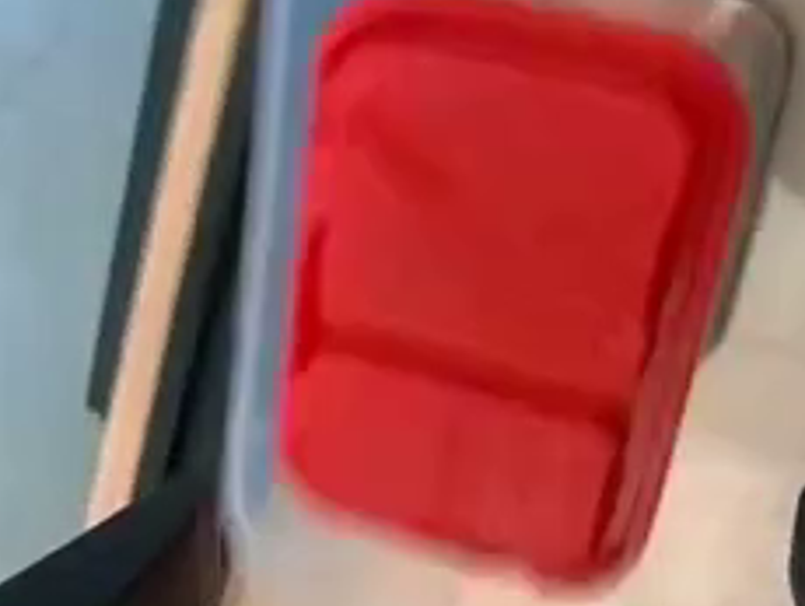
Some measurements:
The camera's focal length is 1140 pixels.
Q1. Planning a pinch grasp: is the red block at (512, 278) narrower than the 6 centimetres finger gap? True or false?
A1. True.

